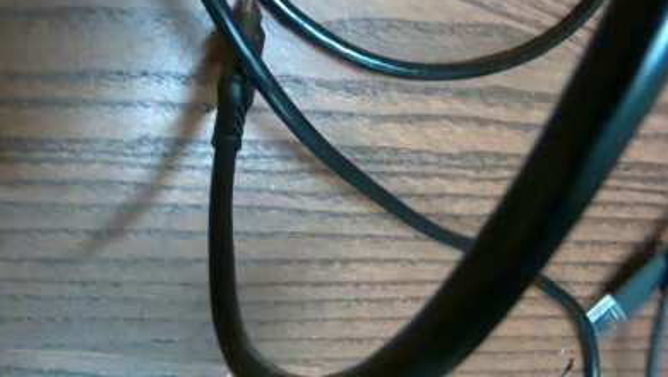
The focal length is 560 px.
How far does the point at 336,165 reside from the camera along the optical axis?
16.4cm

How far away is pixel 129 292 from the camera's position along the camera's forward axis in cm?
14.7

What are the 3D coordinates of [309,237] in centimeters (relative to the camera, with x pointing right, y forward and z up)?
(-0.8, 16.7, -1.5)

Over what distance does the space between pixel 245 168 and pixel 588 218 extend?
134 mm

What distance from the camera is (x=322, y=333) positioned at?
0.175 metres

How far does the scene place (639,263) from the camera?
23.2 cm

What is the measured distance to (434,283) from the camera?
0.623ft

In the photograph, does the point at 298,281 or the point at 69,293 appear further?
the point at 298,281

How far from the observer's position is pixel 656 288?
0.239 m

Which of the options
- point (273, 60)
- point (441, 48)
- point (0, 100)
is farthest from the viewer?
point (441, 48)

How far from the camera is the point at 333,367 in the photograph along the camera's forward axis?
17.9 cm

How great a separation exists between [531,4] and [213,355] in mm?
148

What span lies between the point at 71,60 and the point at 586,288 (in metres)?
0.197

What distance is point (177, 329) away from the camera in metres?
0.155

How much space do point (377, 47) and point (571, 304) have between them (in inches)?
4.97

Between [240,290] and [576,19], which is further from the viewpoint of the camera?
[576,19]

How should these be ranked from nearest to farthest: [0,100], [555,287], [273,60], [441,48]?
[0,100]
[273,60]
[441,48]
[555,287]

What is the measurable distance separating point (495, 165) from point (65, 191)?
13.4cm

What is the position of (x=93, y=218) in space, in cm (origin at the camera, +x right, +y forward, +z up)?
(-6.3, 14.0, -0.8)

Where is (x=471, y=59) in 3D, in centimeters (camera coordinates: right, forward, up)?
(4.2, 18.0, 4.0)

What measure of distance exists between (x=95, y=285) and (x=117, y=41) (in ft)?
0.207

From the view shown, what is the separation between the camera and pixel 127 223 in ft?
0.472
